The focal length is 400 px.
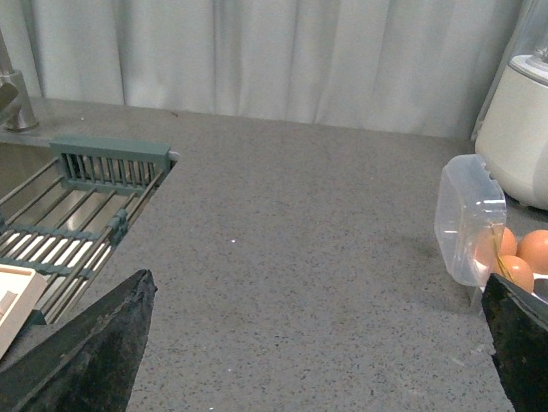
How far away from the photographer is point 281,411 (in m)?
0.282

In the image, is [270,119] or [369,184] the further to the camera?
[270,119]

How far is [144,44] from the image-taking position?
71.8 cm

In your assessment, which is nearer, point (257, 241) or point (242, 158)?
point (257, 241)

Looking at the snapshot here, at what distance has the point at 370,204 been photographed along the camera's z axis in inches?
20.75

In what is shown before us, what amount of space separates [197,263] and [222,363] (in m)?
0.124

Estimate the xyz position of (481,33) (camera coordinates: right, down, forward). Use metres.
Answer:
(0.335, -0.278, 0.637)

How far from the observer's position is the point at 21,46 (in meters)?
0.738

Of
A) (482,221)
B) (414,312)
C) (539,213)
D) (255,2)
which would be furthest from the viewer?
(255,2)

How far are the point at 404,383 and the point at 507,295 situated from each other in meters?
0.253

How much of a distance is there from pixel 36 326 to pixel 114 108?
0.532 metres

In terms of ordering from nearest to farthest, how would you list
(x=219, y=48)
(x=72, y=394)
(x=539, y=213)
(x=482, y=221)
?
(x=72, y=394) < (x=482, y=221) < (x=539, y=213) < (x=219, y=48)

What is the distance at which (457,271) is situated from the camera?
1.129 ft

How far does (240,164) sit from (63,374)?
549 millimetres

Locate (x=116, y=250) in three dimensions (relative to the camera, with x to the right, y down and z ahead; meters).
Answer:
(-0.168, 0.047, 0.425)

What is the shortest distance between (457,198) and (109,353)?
12.22 inches

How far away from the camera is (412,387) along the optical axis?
0.997 ft

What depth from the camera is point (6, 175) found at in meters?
0.683

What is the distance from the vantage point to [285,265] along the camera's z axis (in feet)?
1.360

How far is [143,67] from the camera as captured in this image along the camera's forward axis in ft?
2.432

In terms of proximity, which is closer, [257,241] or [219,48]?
[257,241]

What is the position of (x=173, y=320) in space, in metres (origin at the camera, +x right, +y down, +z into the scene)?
(-0.088, 0.100, 0.346)

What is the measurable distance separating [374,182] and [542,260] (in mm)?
251
